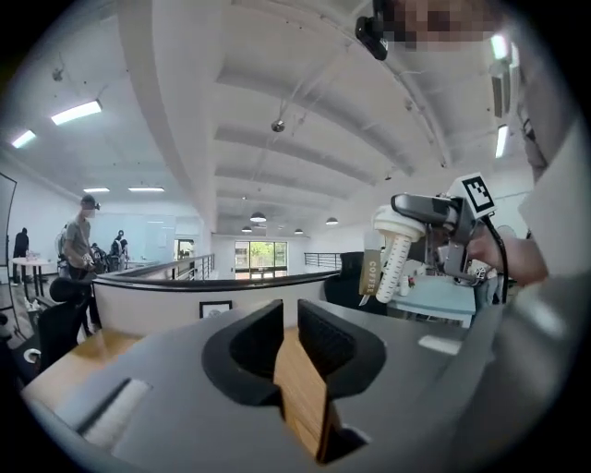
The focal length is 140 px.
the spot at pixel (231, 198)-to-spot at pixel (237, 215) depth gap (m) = 0.9
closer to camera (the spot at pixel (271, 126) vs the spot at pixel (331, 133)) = spot at pixel (271, 126)
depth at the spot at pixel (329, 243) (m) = 6.0
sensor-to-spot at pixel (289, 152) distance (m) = 3.3
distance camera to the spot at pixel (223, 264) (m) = 5.6
